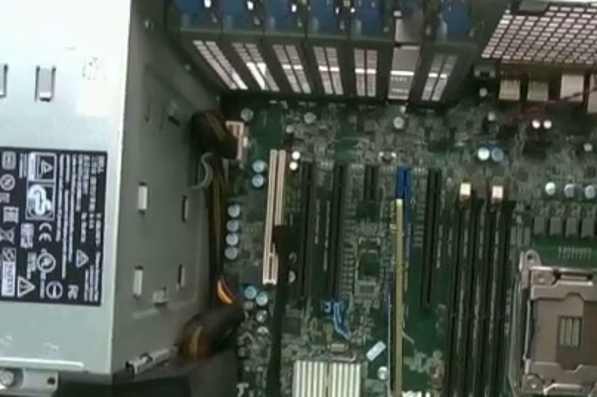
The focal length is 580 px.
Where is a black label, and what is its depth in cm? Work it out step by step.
Pixel: (46, 222)
Edges: (41, 302), (47, 150)
Apparent size = sqrt((47 - 41)**2 + (302 - 150)**2) = 152 px
Physical size ~ 6.3 cm
Distance = focal length * physical size / apparent size = 580 * 6.3 / 152 = 24.0 cm
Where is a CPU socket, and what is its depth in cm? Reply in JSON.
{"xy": [569, 334], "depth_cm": 38.2}
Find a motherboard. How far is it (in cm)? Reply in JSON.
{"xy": [370, 260], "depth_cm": 38.5}
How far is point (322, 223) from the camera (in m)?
0.38
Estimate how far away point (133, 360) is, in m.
0.26
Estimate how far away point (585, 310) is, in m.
0.38
